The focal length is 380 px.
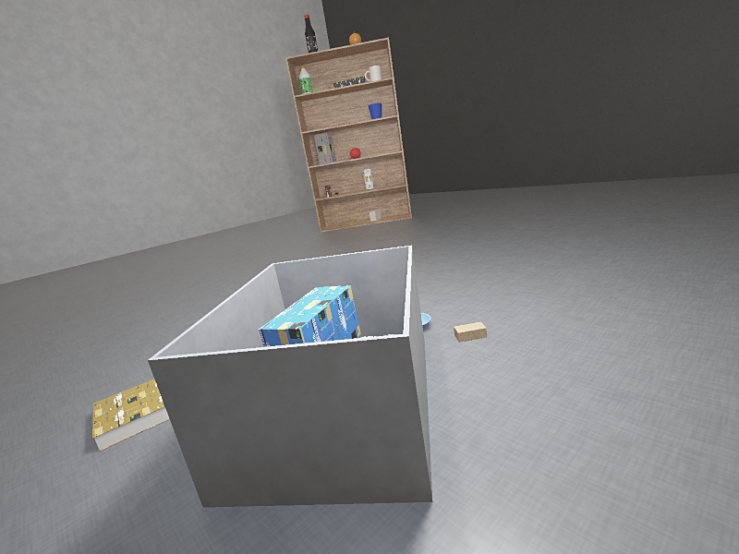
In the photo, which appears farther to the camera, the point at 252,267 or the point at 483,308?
the point at 252,267

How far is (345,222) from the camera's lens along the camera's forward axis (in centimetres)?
264.0

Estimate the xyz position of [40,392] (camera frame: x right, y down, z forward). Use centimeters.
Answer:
(-78.0, 27.5, 89.6)

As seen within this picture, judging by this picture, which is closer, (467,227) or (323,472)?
(323,472)

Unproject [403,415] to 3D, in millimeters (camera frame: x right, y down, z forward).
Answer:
(37, 153, 417)

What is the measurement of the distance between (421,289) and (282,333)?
0.697 m

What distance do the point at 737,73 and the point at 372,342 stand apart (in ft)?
9.031

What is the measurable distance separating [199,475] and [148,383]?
0.398 m

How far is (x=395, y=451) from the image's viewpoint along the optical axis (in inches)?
17.05

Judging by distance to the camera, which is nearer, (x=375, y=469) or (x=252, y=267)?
(x=375, y=469)

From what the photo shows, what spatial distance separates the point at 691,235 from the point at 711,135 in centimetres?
144.1

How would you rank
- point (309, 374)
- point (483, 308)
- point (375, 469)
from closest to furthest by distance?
1. point (309, 374)
2. point (375, 469)
3. point (483, 308)

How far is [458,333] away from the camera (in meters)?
0.797

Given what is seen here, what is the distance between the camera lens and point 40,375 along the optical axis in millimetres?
994

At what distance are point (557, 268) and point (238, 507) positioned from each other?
103.0 centimetres

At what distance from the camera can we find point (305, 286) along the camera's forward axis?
2.663 ft

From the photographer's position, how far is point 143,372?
0.910 meters

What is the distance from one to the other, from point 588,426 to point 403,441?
283 mm

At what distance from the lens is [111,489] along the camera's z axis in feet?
1.819

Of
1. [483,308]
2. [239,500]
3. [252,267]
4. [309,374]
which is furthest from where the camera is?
[252,267]

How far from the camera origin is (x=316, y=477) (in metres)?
0.459

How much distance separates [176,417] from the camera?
45.4 cm

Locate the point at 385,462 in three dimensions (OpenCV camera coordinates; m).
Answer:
(0.019, 0.215, 0.439)
